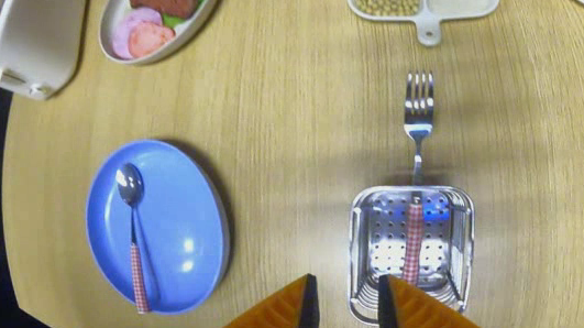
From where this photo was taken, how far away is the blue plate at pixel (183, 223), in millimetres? 363 millimetres
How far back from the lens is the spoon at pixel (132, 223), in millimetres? 378 millimetres
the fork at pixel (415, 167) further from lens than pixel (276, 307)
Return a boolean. True
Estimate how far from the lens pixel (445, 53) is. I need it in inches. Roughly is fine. 12 inches
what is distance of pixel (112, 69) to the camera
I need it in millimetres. 446 millimetres
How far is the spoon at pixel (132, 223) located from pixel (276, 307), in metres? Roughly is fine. 0.31 metres
